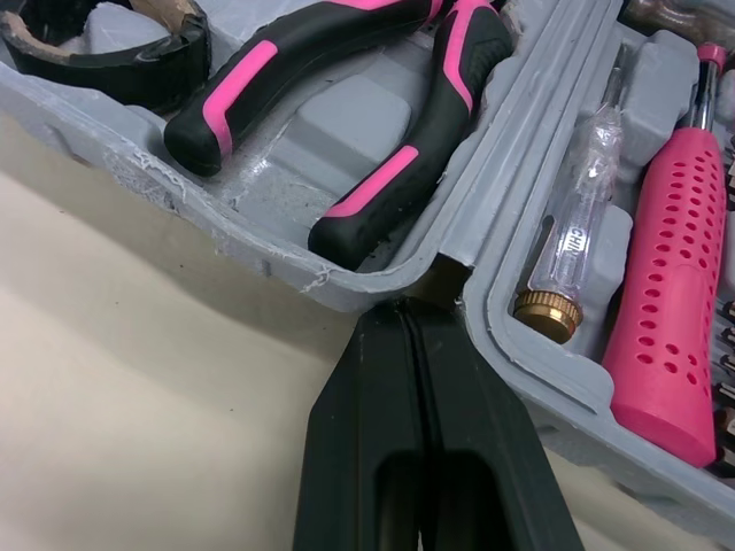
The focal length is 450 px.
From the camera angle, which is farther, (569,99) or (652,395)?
(569,99)

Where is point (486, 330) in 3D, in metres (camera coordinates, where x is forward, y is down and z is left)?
(0.079, 0.009, -0.021)

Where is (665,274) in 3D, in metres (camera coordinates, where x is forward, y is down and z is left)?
(0.097, -0.001, -0.065)

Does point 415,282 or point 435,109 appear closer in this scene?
point 415,282

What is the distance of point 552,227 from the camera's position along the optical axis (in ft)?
0.328

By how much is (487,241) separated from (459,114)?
0.038 meters

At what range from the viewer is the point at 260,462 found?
8.3 centimetres

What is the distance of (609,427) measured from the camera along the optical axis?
77 mm

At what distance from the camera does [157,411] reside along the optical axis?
84 millimetres

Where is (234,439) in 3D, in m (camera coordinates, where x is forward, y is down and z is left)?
(0.084, 0.030, 0.025)

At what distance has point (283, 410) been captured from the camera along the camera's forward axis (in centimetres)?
8.8

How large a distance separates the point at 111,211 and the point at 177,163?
0.83 inches

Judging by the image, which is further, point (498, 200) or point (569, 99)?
point (569, 99)

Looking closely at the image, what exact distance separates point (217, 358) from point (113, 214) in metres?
0.040

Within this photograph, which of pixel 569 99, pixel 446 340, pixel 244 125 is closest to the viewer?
pixel 446 340

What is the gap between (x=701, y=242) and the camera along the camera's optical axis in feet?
0.335

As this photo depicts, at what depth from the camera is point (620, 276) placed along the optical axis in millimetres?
101

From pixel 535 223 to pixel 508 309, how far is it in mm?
23

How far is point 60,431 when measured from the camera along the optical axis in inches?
3.11

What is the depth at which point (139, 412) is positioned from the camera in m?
0.083

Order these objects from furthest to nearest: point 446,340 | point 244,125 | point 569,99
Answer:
point 569,99
point 244,125
point 446,340

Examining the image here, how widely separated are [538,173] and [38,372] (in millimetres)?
110
